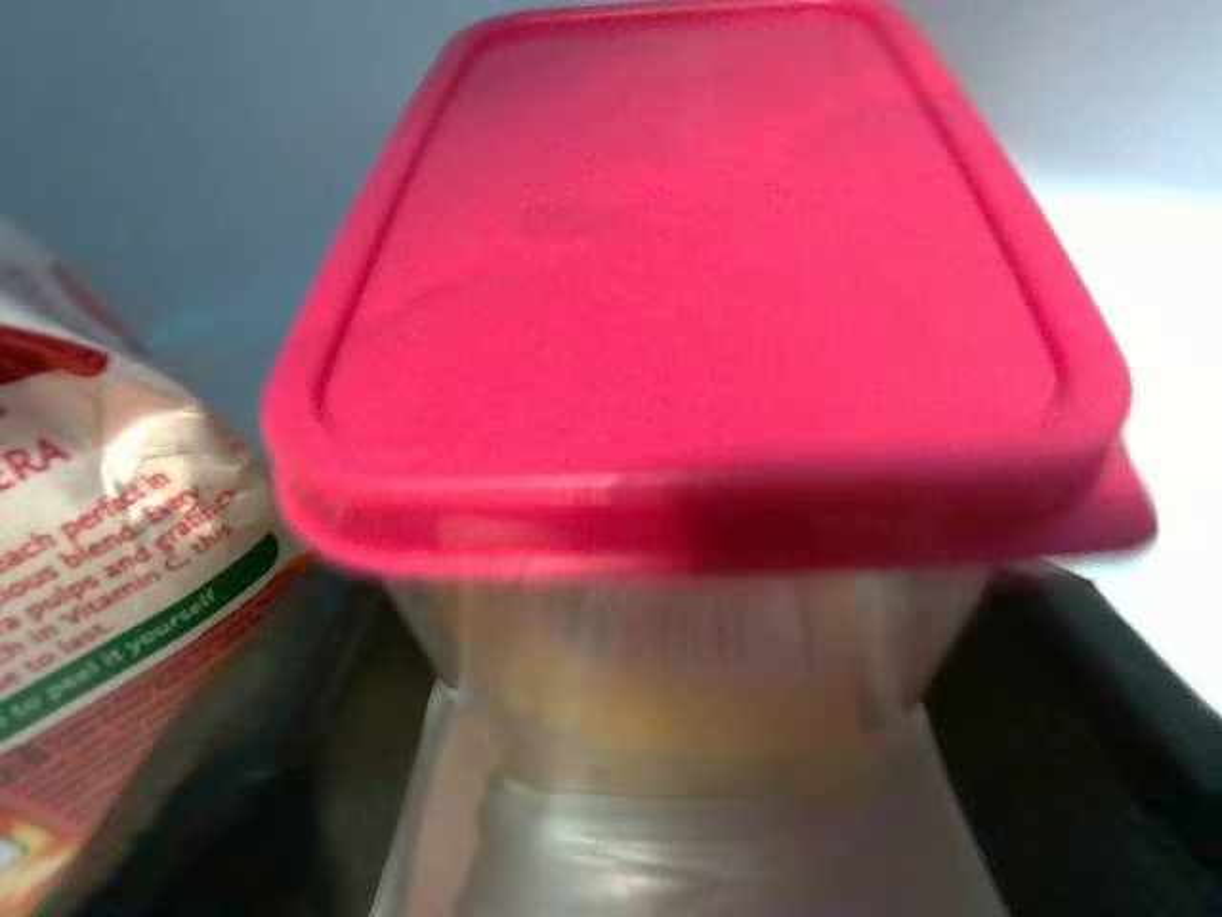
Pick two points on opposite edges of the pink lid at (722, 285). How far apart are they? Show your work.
Real size ~ 6.2 cm
Opposite edges: (309, 300), (1074, 273)
Size in the image = sqrt((1074 - 309)**2 + (300 - 273)**2) = 765 px
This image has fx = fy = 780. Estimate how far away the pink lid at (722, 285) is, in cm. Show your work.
Distance = focal length * real size / size in the image = 780 * 6.2 / 765 = 6.3 cm
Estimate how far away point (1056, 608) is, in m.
0.06
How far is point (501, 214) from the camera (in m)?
0.06
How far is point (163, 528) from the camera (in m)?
0.08
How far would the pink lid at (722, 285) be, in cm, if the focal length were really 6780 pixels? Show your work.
Distance = focal length * real size / size in the image = 6780 * 6.2 / 765 = 54.9 cm
